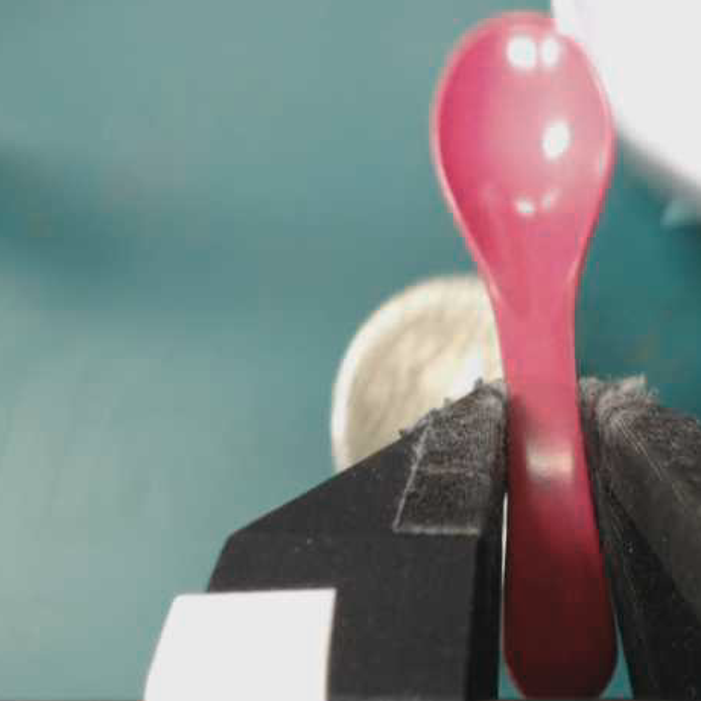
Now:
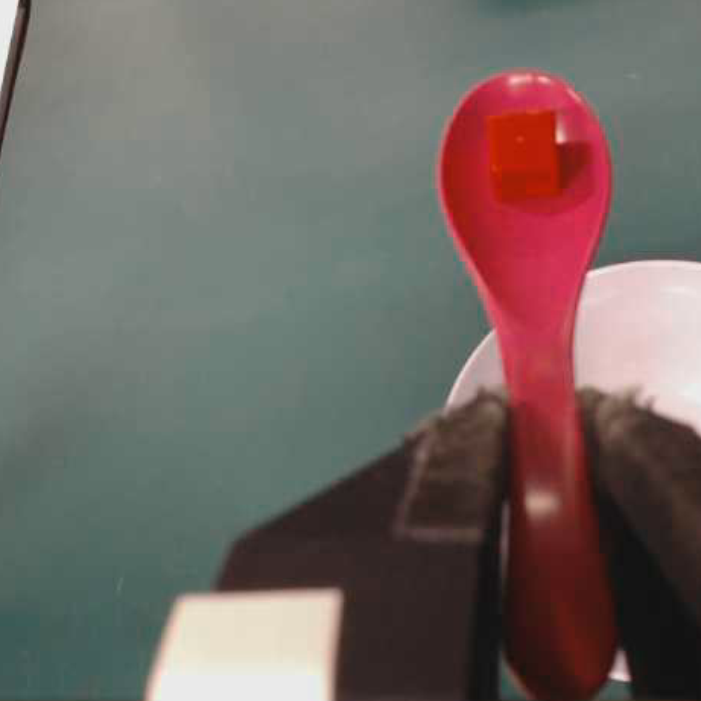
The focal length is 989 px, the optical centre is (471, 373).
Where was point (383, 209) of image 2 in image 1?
out of view
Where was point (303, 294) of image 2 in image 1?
out of view
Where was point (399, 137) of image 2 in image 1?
out of view
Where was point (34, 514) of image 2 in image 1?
[23, 55]
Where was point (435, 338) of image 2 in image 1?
out of view
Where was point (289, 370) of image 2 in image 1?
out of view
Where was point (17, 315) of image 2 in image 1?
out of view
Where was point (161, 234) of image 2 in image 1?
out of view
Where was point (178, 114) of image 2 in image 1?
out of view
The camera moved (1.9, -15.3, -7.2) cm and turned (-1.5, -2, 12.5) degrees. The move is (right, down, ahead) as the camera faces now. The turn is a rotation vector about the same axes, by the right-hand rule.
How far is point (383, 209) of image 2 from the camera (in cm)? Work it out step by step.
In image 1: out of view, so can't triangulate
Depth by eye ≈ 48.1 cm
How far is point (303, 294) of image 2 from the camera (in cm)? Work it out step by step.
In image 1: out of view, so can't triangulate
Depth by eye ≈ 46.8 cm
